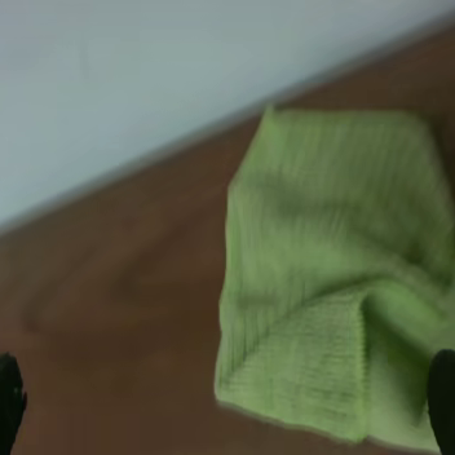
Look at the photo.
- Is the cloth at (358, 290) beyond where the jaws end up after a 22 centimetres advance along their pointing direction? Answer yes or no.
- no
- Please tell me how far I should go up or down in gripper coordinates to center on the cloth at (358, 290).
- It's 5.2 centimetres down.
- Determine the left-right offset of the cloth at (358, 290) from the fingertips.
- It's 7.5 centimetres right.
